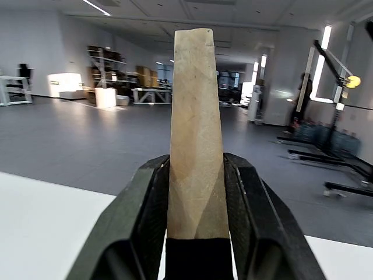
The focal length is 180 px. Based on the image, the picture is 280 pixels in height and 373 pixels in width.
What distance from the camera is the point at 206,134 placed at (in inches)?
3.77

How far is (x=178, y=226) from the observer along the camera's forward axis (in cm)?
8.2

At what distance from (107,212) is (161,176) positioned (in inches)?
0.98

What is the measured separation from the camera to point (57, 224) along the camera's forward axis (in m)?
0.364

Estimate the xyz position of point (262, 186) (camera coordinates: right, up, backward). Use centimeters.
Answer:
(2.5, -1.4, -6.5)

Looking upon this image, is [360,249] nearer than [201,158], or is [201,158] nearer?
[201,158]

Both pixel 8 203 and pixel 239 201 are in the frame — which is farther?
pixel 8 203

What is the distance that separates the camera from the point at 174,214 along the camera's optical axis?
0.273 feet

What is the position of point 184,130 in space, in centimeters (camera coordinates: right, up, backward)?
(-0.5, 1.0, -9.7)

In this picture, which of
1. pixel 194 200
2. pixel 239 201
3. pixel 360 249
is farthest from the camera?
pixel 360 249

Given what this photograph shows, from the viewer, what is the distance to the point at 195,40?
0.375 ft

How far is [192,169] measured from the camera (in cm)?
9.0

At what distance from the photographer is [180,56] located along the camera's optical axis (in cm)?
11.2

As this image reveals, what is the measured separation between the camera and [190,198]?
8.5 cm

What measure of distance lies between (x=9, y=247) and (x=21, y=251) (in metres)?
0.025

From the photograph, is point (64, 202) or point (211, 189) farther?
point (64, 202)

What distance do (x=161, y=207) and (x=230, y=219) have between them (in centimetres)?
3.0

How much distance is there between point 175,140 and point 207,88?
37 millimetres

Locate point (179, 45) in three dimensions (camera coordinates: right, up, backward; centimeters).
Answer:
(-1.0, 6.6, -11.4)

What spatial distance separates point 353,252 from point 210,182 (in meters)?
0.473

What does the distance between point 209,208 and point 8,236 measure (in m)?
0.450

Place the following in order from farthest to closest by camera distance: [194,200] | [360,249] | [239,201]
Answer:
1. [360,249]
2. [194,200]
3. [239,201]

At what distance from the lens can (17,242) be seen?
316mm
